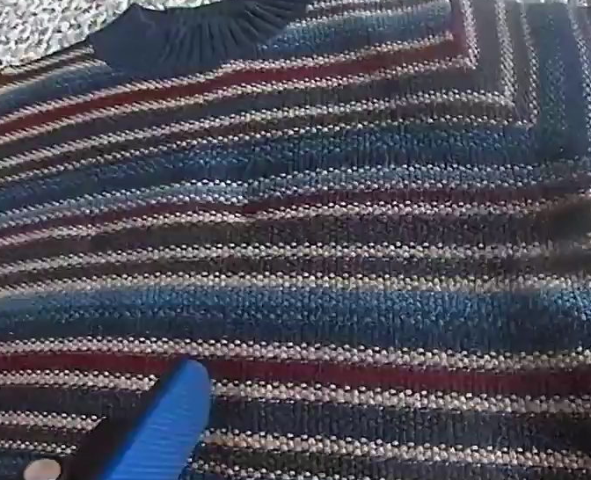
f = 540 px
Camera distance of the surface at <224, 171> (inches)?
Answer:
~13.1 in
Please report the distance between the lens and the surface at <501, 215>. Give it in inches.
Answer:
~10.5 in
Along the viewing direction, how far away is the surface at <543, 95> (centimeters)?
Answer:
~29.4 cm
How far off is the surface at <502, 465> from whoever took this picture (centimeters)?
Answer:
~21.6 cm
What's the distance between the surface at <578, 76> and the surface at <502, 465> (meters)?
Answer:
~0.237 m
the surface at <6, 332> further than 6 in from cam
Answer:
yes
